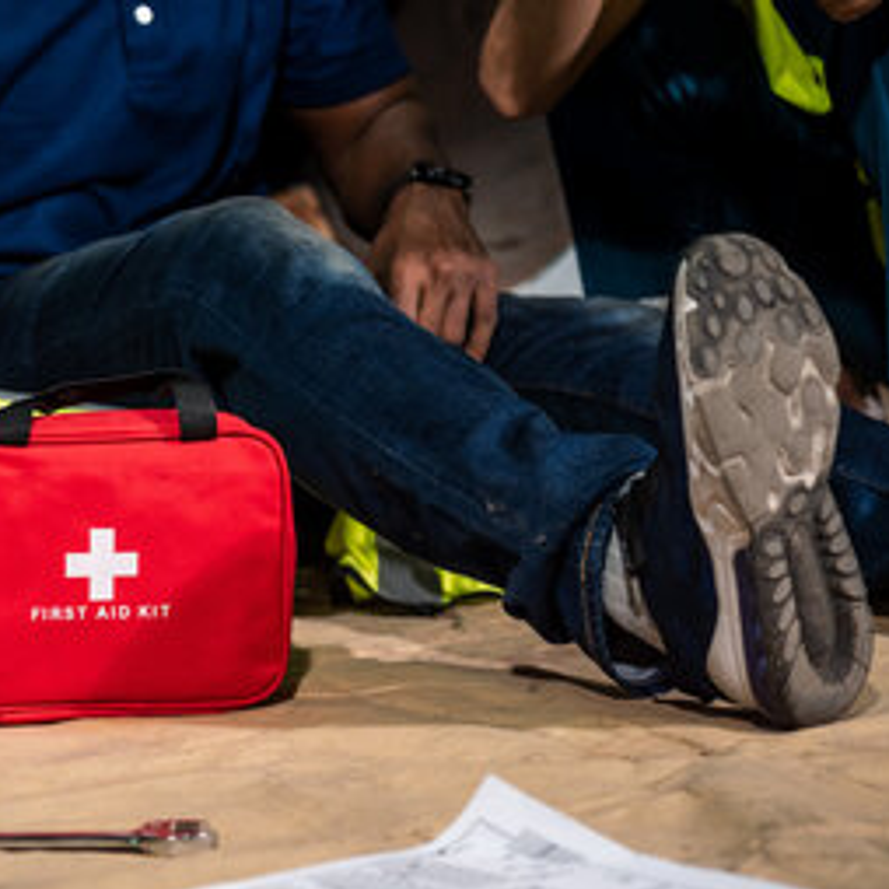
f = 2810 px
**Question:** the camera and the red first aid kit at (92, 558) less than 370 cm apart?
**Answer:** yes

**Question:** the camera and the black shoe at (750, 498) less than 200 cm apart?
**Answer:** yes

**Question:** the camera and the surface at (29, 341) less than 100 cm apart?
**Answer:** no

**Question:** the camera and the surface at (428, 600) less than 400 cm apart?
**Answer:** yes

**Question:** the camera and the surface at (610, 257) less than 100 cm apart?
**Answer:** no

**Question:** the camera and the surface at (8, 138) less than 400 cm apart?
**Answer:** yes

